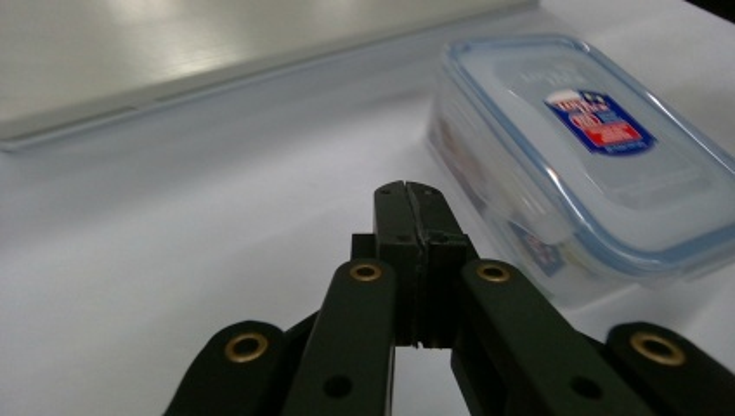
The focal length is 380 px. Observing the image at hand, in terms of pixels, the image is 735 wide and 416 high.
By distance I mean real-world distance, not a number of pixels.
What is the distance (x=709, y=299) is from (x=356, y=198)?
167mm

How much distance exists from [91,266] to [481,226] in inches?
6.20

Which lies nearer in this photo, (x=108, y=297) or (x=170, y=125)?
(x=108, y=297)

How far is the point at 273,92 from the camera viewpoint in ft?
0.681

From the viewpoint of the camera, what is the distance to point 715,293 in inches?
6.76

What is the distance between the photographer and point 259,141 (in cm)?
18.4

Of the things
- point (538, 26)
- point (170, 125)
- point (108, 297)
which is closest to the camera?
point (108, 297)

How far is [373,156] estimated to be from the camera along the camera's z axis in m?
0.190

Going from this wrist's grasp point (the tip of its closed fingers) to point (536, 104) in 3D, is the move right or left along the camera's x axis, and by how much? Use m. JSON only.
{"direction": "right", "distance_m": 0.056}

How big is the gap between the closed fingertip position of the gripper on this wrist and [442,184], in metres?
0.080

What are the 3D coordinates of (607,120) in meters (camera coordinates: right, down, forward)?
(0.095, -0.034, 0.146)

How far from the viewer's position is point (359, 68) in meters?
0.234

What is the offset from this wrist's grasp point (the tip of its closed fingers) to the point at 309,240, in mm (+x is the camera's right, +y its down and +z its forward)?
(-34, 7, 44)

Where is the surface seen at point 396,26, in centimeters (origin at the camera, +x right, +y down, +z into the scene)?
(2.1, -12.2, 25.3)

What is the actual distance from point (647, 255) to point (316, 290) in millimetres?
108

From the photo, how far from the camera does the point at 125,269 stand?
0.448 ft

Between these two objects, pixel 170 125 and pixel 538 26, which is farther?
pixel 538 26

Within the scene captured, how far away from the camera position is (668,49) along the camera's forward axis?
0.326m

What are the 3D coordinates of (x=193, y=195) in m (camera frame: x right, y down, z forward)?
(-0.074, -0.005, 0.160)

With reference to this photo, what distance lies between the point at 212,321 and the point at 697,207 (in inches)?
6.69

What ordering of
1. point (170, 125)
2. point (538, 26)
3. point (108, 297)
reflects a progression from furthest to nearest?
point (538, 26) > point (170, 125) > point (108, 297)

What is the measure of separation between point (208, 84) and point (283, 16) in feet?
0.259

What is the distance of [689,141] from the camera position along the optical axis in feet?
0.484

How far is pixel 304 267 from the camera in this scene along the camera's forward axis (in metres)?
0.148

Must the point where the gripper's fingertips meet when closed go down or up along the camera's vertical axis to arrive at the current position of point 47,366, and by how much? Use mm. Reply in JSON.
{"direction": "down", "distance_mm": 42}

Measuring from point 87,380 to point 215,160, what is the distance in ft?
0.317

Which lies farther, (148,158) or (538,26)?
(538,26)
